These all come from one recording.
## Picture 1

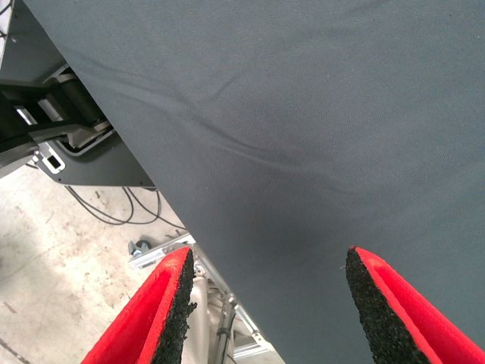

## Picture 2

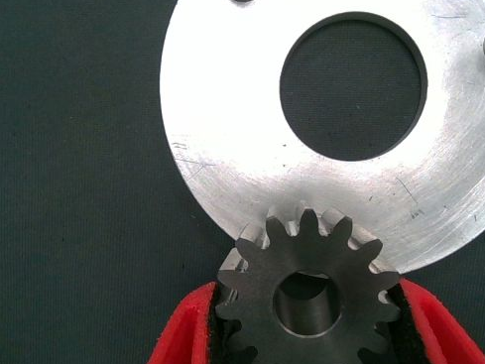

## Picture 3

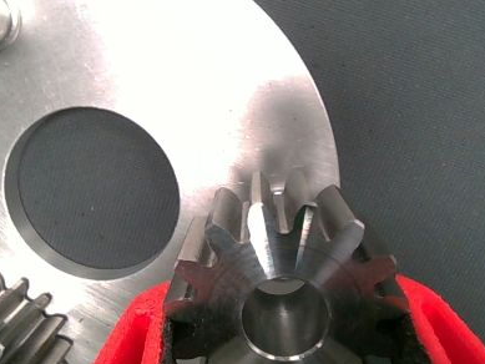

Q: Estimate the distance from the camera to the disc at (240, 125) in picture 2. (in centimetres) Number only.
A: 14.1
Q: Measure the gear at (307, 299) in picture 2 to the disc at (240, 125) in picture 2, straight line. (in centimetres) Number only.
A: 6.8
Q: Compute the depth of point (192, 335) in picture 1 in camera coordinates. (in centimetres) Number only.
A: 100.4
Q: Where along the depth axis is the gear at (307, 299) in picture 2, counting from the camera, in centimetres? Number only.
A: 10.1
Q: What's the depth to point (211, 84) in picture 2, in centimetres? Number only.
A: 14.1
